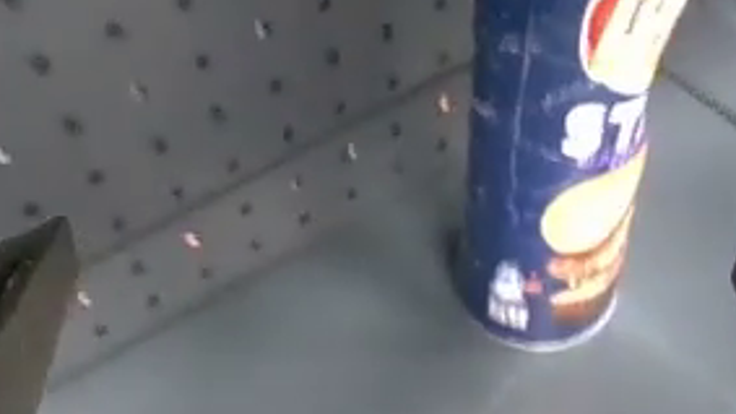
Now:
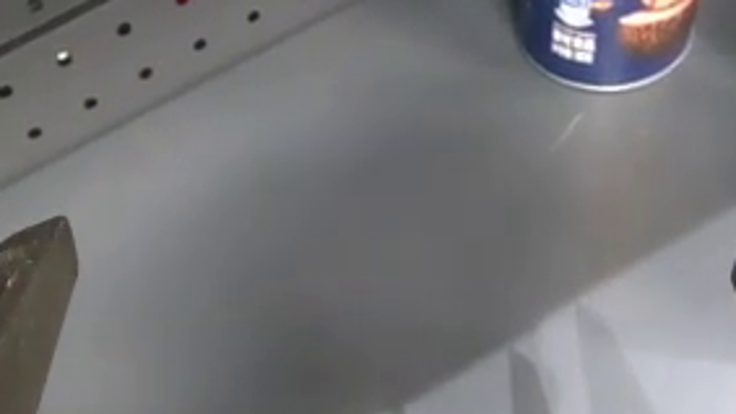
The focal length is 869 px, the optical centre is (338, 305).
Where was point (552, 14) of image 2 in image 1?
[488, 287]
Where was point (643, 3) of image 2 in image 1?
[570, 287]
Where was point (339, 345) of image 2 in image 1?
out of view
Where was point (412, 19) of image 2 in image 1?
[356, 270]
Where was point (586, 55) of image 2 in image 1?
[520, 323]
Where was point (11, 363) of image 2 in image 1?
on the gripper
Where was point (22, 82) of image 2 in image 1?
hidden
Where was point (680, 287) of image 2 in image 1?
out of view
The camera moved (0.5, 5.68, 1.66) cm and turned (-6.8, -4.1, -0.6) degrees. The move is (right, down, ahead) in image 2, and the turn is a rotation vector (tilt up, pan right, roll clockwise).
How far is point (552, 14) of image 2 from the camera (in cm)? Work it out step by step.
In image 1: (488, 287)
Lens distortion: small
Corrected for the turn = (488, 287) rotated by (6.8, 4.1, 0.6) degrees = (556, 184)
Parallax in y = 184 - 14 = 170 px
Pixels from centre = 184 - 305 = -121 px
Depth = (focal length * move down - pixels from centre * move ahead) / parallax = (869 * 5.68 - (-121) * 1.66) / 170 = (4935.92 - (-200.86)) / 170 = 5136.78 / 170 = 30.2 cm
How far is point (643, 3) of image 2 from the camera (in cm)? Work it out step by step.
In image 1: (570, 287)
Lens distortion: small
Corrected for the turn = (570, 287) rotated by (6.8, 4.1, 0.6) degrees = (641, 184)
Parallax in y = 184 - 3 = 181 px
Pixels from centre = 184 - 305 = -121 px
Depth = (focal length * move down - pixels from centre * move ahead) / parallax = (869 * 5.68 - (-121) * 1.66) / 181 = (4935.92 - (-200.86)) / 181 = 5136.78 / 181 = 28.4 cm
